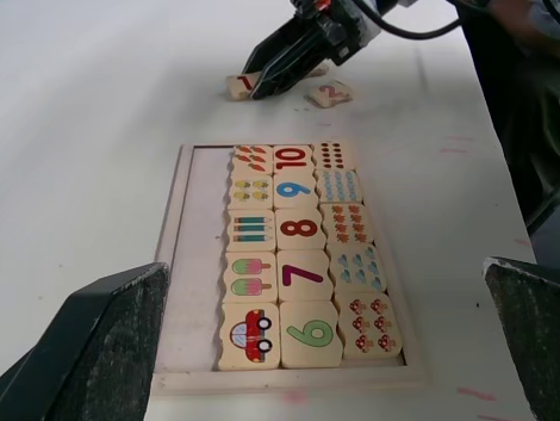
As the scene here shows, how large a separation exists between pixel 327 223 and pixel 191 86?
214 mm

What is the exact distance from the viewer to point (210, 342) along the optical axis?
211 millimetres

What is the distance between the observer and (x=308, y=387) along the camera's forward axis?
0.198 metres

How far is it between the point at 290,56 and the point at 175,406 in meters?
0.288

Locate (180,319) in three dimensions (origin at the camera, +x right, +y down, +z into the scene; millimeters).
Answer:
(-47, 52, 221)

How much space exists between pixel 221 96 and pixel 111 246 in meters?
0.192

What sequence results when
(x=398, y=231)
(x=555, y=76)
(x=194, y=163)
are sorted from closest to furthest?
(x=398, y=231)
(x=194, y=163)
(x=555, y=76)

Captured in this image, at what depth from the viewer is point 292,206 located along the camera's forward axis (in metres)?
0.287

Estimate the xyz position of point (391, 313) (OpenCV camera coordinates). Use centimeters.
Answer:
(5.5, 5.0, 22.6)

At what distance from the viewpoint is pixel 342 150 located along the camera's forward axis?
336 mm

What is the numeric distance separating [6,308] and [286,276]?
14.0cm

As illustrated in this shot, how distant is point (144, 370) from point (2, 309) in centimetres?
18.3

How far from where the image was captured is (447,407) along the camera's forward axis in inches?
7.58

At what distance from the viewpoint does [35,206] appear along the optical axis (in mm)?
287

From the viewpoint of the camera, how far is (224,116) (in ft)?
1.248

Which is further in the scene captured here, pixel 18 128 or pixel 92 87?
pixel 92 87

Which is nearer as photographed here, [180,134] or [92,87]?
[180,134]

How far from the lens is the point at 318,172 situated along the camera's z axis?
315 mm

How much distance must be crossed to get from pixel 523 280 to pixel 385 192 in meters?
0.223

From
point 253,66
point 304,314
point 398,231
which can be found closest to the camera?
point 304,314

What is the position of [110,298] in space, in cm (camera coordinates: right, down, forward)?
(-2.6, 1.4, 7.2)

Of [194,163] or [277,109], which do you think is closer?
[194,163]

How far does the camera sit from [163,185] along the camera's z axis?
1.006 ft
